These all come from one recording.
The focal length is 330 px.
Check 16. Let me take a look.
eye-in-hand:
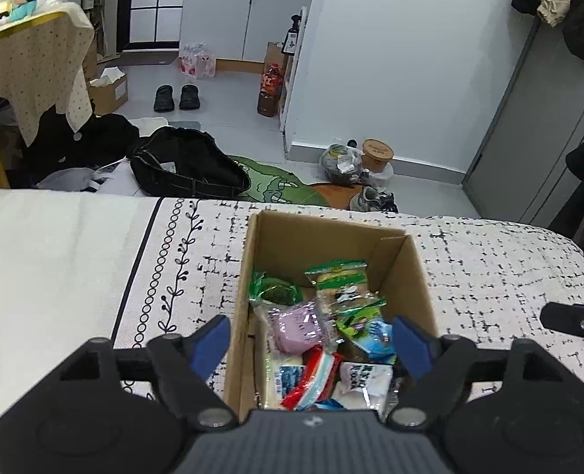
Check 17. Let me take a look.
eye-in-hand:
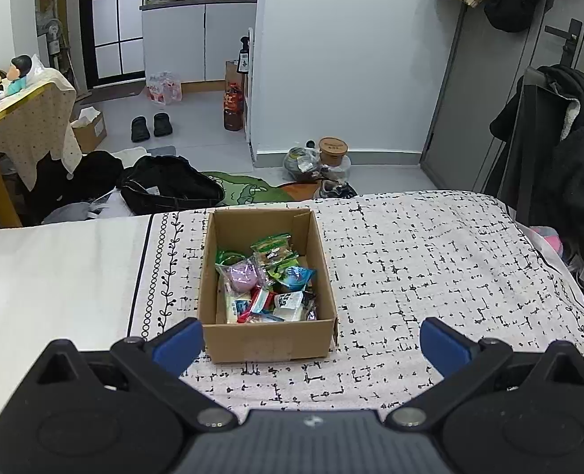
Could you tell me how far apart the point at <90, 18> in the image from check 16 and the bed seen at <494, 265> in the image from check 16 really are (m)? About 3.077 meters.
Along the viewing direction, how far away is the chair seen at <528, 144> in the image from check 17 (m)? About 0.561 meters.
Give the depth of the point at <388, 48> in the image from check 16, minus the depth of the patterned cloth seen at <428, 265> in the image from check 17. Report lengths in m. 0.563 meters.
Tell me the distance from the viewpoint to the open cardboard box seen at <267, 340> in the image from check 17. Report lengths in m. About 0.365 meters.
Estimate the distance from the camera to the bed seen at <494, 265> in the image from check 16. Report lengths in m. About 0.434 meters.
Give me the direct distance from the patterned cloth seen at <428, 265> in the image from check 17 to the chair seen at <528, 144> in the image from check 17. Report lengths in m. About 0.366 meters.
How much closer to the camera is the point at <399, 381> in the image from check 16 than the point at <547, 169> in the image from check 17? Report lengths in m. 0.313 meters.
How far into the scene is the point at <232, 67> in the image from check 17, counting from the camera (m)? About 1.847 meters.
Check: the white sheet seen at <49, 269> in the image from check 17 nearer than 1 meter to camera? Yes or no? Yes.
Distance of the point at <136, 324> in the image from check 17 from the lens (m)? About 0.435 meters.
